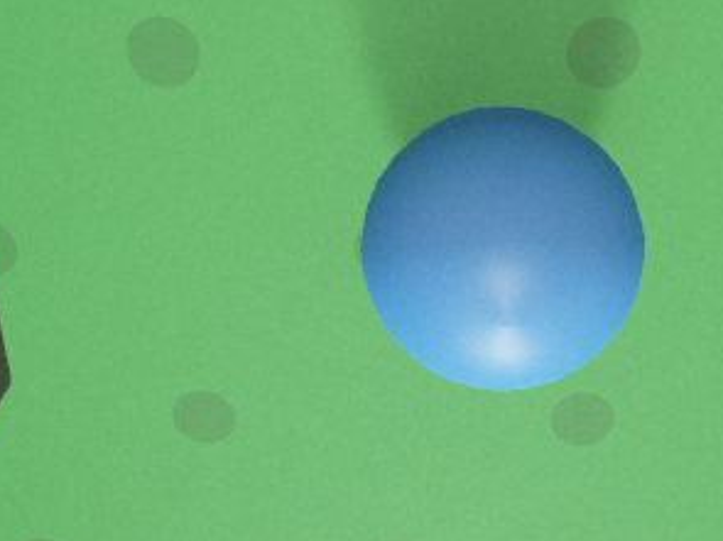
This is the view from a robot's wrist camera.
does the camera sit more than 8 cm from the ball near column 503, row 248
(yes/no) Yes.
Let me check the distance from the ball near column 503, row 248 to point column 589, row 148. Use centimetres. 2.3 cm.
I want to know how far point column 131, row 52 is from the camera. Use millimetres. 180 mm.
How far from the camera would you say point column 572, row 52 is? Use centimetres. 17.3 cm.
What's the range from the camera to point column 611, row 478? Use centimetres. 21.4 cm.
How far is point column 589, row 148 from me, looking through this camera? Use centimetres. 15.4 cm.
